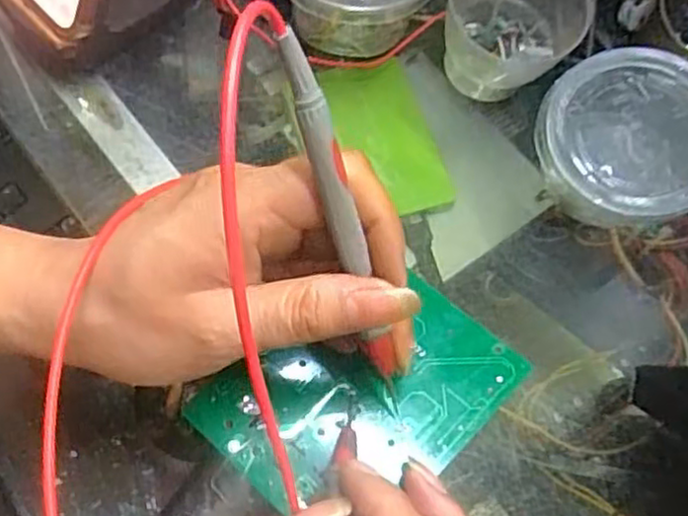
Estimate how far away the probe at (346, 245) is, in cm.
24.5
